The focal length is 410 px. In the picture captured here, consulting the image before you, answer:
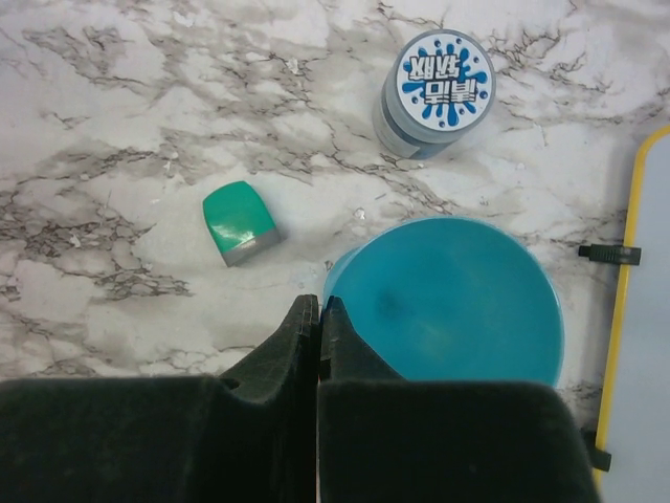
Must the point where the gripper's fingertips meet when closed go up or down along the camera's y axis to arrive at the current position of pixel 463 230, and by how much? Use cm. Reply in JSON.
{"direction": "up", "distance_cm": 2.9}

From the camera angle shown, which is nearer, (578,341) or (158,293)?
(158,293)

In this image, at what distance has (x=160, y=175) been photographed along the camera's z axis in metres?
0.30

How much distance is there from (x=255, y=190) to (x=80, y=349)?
0.573 ft

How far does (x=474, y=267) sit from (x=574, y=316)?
0.703 ft

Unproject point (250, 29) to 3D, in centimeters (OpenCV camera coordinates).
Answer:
(-6.5, -16.7, 30.4)

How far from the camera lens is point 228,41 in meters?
0.30

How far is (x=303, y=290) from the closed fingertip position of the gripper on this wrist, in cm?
16.3

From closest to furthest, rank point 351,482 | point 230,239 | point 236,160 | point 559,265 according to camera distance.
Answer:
point 351,482, point 230,239, point 236,160, point 559,265

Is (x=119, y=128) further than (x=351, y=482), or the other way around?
(x=119, y=128)

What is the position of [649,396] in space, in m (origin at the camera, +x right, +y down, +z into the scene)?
(0.220, 0.100, 0.286)

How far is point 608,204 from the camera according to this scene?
328mm

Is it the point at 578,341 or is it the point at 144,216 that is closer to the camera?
the point at 144,216

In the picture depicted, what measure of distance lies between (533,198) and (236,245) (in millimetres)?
232

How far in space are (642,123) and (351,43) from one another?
244 millimetres

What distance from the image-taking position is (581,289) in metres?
0.33

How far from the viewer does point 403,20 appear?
0.31m

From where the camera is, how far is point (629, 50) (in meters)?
0.33

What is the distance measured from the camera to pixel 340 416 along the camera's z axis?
3.1 centimetres

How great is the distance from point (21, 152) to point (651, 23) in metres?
0.50

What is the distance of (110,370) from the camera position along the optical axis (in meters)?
0.30

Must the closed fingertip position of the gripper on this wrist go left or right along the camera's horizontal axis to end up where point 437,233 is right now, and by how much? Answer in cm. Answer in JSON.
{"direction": "right", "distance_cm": 4.5}

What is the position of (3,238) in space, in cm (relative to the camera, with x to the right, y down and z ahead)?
(-24.2, -1.2, 29.3)

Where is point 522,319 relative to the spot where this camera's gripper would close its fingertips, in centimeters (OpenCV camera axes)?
(7.8, 0.6, 1.0)

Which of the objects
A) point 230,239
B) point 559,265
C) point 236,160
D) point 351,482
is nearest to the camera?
point 351,482

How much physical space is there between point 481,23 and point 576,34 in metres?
0.08

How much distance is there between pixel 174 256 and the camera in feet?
0.99
